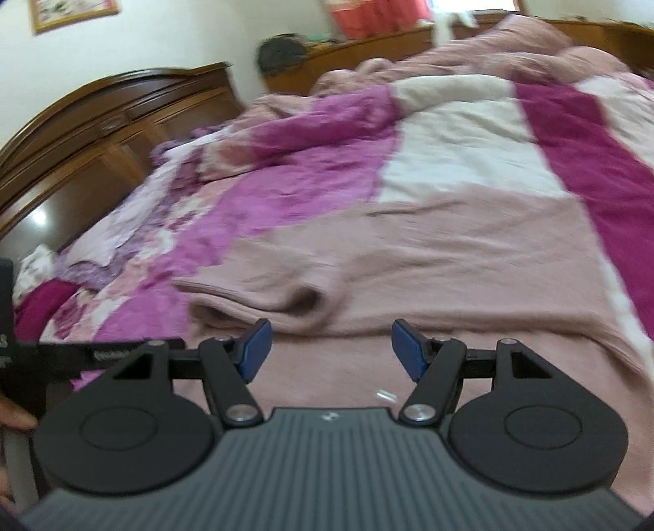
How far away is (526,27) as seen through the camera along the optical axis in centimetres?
66.1

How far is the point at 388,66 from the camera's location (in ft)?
3.371

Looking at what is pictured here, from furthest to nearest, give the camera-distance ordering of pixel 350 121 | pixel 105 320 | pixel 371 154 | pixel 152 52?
pixel 152 52 → pixel 350 121 → pixel 371 154 → pixel 105 320

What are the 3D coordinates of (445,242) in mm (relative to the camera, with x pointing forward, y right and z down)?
(308, 120, -11)

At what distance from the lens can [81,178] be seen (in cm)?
88.0

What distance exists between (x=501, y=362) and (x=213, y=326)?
30.6cm

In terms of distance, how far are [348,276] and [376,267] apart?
30 millimetres

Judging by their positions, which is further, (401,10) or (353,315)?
(401,10)

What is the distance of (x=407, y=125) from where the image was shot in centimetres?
62.1

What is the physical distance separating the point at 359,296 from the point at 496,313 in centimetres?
12.9

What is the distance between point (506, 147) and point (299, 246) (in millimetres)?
393

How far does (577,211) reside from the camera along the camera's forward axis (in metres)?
0.251

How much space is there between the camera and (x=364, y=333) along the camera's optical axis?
0.810ft

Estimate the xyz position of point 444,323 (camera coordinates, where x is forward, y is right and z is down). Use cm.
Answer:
(22.0, 8.7, 5.4)

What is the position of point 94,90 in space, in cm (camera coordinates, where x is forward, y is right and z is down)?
(91.6, -108.4, -74.7)

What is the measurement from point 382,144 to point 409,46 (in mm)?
1775

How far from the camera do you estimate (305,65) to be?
2.084 meters

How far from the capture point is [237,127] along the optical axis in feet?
3.339

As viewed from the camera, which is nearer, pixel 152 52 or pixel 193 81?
pixel 152 52

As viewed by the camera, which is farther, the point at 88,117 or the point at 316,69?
the point at 316,69

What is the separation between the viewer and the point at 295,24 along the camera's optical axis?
2160mm

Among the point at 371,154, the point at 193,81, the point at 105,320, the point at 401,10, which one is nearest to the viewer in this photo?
the point at 105,320

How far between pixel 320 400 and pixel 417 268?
152 millimetres
